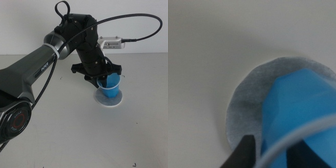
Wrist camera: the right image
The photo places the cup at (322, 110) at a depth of 6.4 in.
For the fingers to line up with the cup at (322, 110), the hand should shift 1.4 in right.
